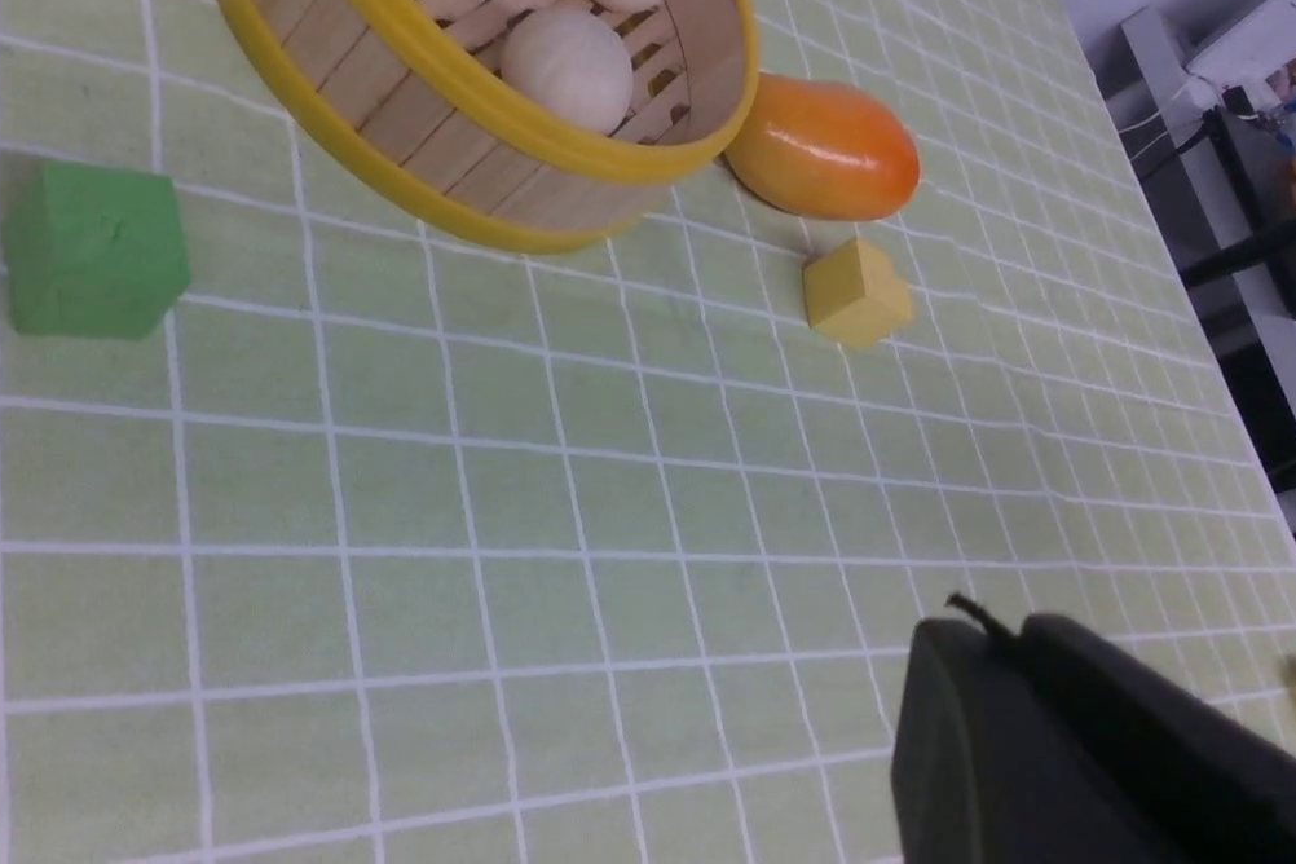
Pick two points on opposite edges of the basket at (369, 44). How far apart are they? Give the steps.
Physical size ~ 19.3 cm
Opposite edges: (274, 93), (753, 93)
Size in pixels = 753 - 274 = 479 px
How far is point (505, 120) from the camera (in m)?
0.39
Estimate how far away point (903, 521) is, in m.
0.57
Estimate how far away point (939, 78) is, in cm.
81.1
